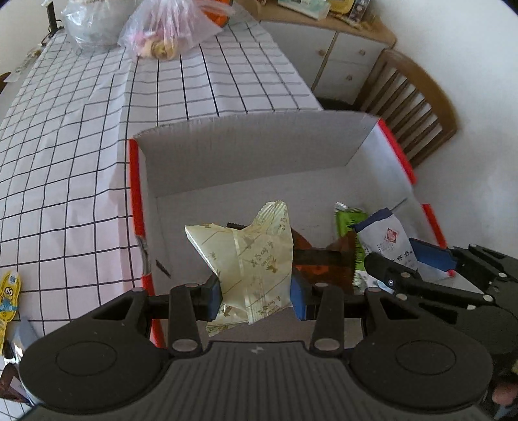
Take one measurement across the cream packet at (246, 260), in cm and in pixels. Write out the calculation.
True size ≈ 5.4 cm
Opposite edges: (239, 229), (261, 319)
Size in the image = √((261 - 239)² + (319 - 229)²) = 93 px
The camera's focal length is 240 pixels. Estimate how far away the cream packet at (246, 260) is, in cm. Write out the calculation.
Distance = focal length · true size / size in the image = 240 · 5.4 / 93 = 13.9 cm
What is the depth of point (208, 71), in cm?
38.9
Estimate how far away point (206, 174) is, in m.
0.267
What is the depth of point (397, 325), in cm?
6.2
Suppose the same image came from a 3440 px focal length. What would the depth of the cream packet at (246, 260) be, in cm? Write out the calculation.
Distance = focal length · true size / size in the image = 3440 · 5.4 / 93 = 199.7 cm
